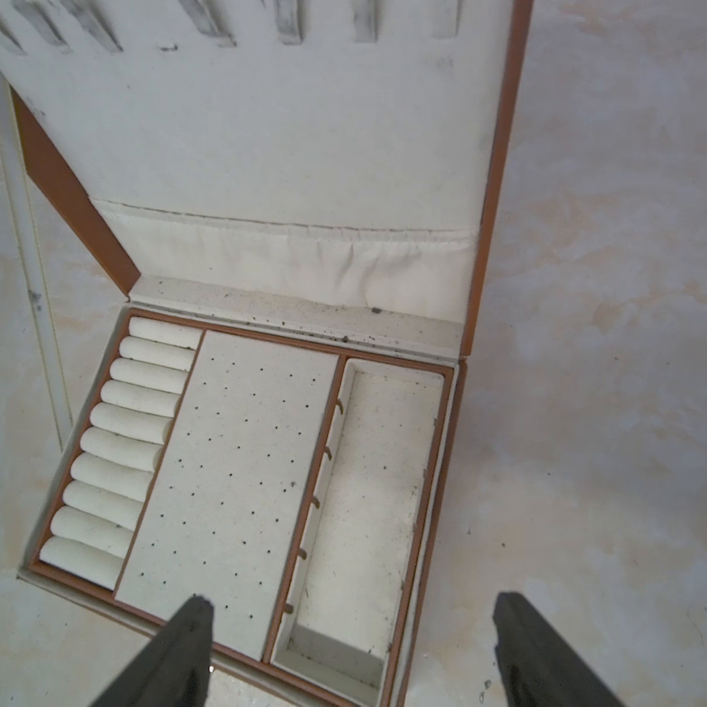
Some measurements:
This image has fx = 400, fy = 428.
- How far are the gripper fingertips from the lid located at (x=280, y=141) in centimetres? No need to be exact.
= 16
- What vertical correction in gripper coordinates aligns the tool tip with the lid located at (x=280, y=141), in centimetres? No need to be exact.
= up 10
